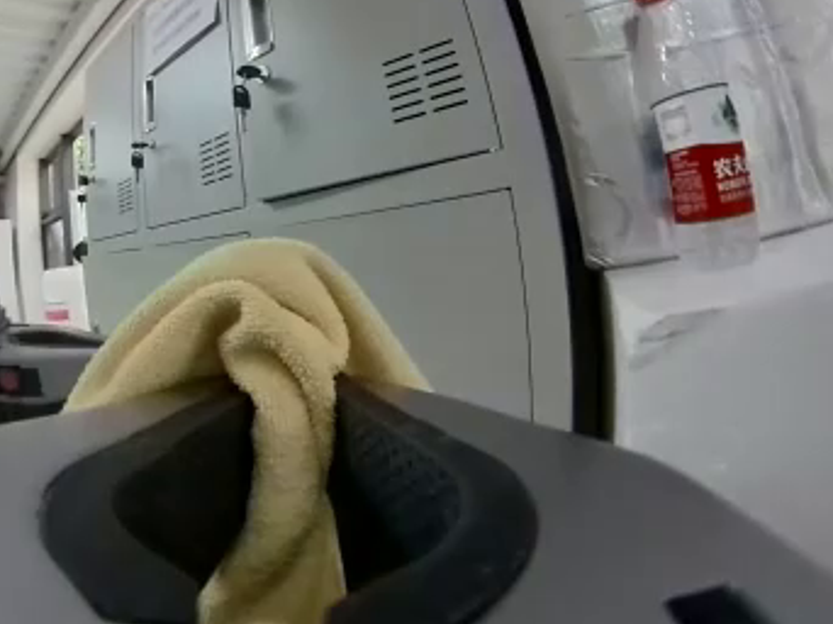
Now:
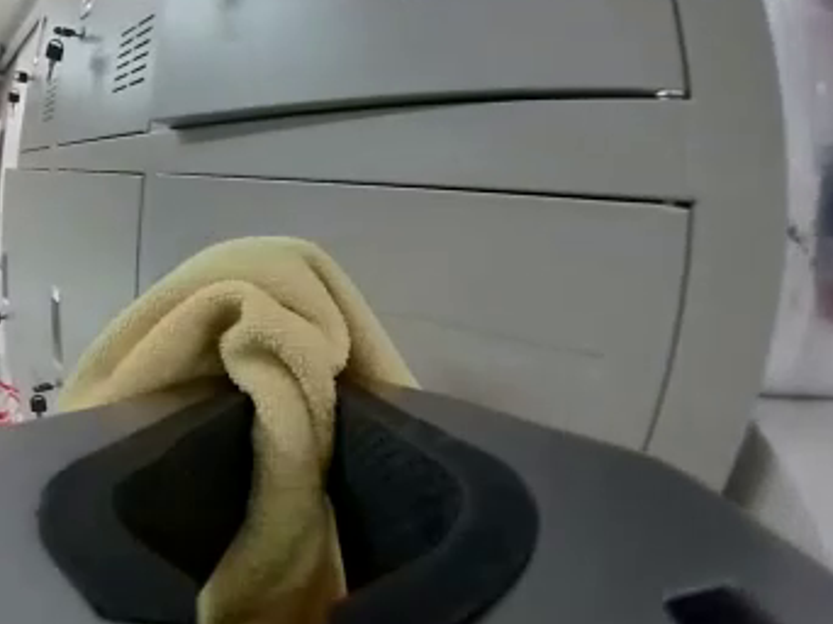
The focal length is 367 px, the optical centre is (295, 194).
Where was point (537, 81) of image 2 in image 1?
[443, 155]
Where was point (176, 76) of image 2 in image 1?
[259, 172]
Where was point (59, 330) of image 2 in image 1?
hidden
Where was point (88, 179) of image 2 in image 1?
[193, 246]
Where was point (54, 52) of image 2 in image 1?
[136, 162]
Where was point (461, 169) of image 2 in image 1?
[421, 195]
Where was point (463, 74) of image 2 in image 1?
[414, 157]
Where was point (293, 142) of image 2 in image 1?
[345, 198]
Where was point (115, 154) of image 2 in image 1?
[218, 225]
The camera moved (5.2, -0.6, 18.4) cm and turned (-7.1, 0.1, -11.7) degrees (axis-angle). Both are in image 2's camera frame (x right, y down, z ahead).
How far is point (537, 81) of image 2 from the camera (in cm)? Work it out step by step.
Same point in image 1: (443, 155)
Lens distortion: too large to triangulate
Estimated depth ~ 10.4 cm
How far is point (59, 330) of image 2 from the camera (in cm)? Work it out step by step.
Same point in image 1: hidden, so can't triangulate
Estimated depth ~ 39.3 cm
